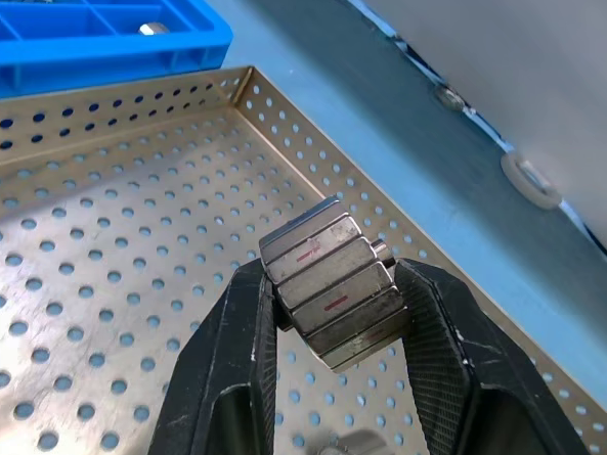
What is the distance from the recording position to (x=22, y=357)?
0.493 ft

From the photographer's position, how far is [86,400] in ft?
0.499

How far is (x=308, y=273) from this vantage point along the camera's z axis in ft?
0.280

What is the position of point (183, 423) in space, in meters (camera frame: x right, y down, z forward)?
(-0.016, 0.027, 0.054)

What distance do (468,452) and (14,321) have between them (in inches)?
6.70

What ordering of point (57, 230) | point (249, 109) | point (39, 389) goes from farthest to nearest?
point (249, 109), point (57, 230), point (39, 389)

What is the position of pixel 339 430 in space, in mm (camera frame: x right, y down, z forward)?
(18, 101, 198)

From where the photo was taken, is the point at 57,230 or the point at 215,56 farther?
the point at 215,56

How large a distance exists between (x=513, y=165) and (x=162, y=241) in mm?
444

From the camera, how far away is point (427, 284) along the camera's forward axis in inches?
3.16

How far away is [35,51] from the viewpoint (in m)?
0.172

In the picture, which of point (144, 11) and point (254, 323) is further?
point (144, 11)

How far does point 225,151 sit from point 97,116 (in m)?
0.087

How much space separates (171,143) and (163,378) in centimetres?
15.2

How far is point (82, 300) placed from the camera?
175 millimetres

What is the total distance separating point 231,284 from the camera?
81 millimetres

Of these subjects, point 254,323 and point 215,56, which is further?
point 215,56

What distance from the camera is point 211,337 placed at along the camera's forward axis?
0.067 meters

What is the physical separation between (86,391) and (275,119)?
0.716 ft

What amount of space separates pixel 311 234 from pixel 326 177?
21.5 cm

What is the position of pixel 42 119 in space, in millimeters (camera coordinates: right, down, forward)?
(-129, -54, 194)

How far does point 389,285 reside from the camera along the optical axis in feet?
0.275

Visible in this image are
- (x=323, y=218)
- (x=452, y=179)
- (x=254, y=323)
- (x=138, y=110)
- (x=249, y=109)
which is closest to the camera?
(x=254, y=323)
